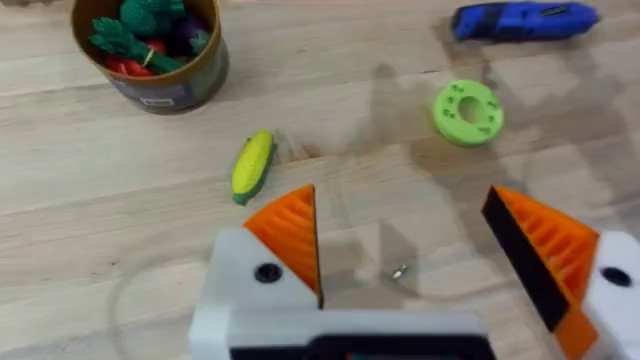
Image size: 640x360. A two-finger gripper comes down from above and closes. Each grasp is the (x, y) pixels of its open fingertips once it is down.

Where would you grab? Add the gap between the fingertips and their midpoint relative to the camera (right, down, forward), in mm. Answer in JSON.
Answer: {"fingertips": [[230, 161], [275, 176]], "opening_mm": 55, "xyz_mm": [-76, -17, 426]}

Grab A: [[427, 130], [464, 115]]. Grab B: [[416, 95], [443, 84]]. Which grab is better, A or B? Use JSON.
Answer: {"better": "A", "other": "finger_hits_object"}

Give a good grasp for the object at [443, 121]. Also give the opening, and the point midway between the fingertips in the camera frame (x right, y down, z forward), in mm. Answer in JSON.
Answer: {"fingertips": [[465, 118], [492, 147]], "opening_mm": 51, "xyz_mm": [212, -67, 476]}

